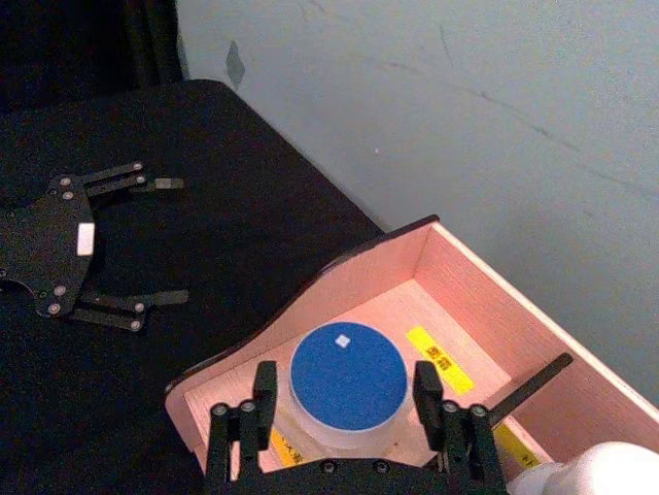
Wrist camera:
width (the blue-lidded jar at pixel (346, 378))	0.050 m.
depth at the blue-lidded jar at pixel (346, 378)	0.172 m.
